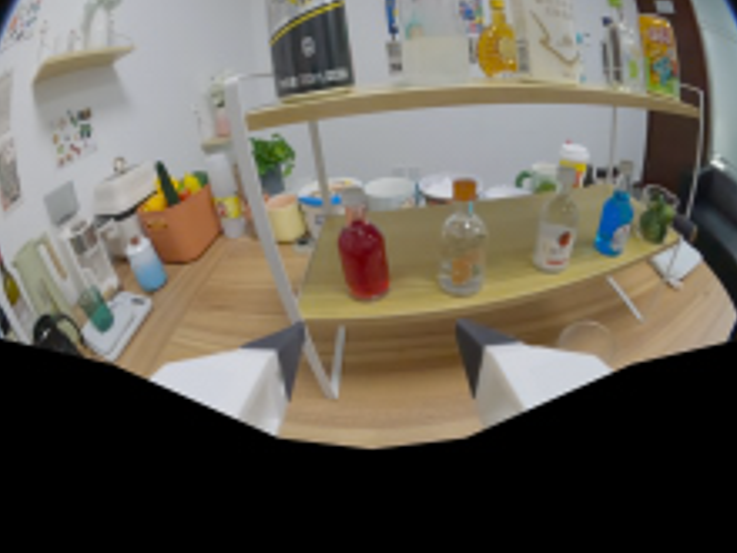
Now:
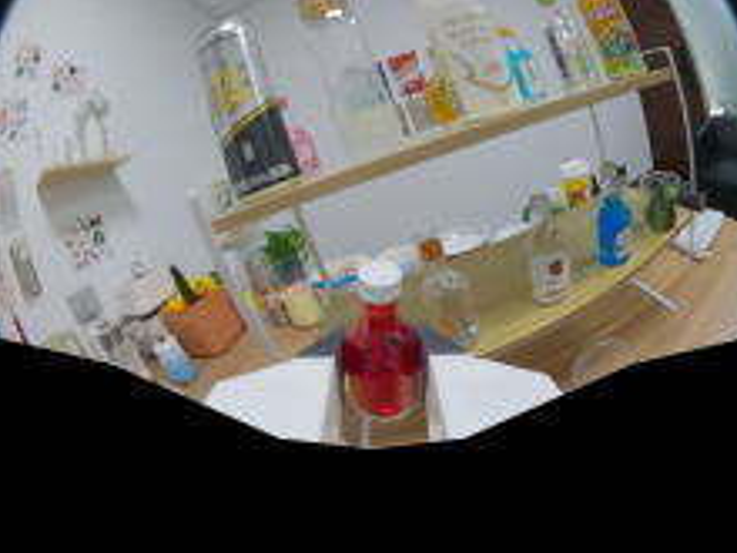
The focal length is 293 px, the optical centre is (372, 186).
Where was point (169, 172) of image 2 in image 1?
[168, 67]
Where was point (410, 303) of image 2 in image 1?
[410, 238]
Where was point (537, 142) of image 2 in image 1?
[538, 116]
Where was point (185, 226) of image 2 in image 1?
[174, 123]
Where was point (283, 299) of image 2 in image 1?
[269, 210]
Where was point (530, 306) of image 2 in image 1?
[529, 269]
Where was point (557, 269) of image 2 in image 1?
[564, 241]
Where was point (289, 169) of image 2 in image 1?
[346, 75]
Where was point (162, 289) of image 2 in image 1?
[142, 187]
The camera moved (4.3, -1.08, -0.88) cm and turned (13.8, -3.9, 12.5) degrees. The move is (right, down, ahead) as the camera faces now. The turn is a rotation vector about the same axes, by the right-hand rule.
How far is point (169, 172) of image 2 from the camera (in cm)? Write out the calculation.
Same point in image 1: (168, 67)
Lens distortion: too large to triangulate
Estimated depth ≈ 106.8 cm
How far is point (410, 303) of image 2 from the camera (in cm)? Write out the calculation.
Same point in image 1: (410, 238)
Lens distortion: too large to triangulate
Estimated depth ≈ 31.3 cm
